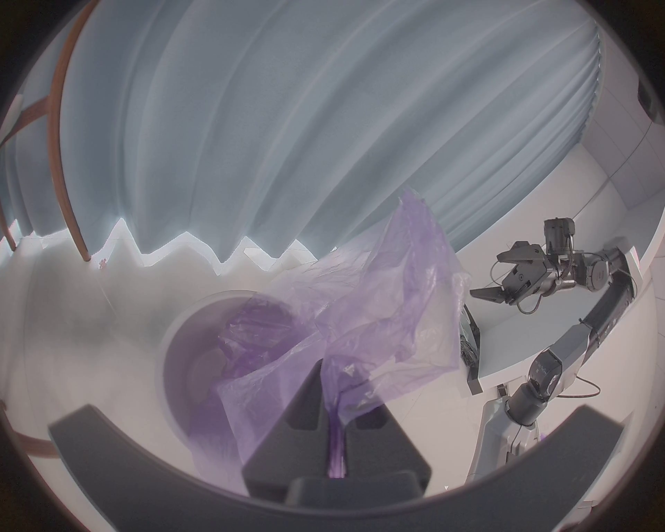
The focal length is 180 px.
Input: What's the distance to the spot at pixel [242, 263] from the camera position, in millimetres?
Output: Approximately 541mm.
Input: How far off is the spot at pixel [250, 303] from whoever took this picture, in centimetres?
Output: 22.3cm from the camera.
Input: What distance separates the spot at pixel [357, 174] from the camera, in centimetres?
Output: Depth: 48.0cm.
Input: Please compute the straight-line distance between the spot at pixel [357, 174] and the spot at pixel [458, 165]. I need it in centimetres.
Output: Around 41.1cm.
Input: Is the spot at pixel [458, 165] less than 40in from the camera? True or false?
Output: true
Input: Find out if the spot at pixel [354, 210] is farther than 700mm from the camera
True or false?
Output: false
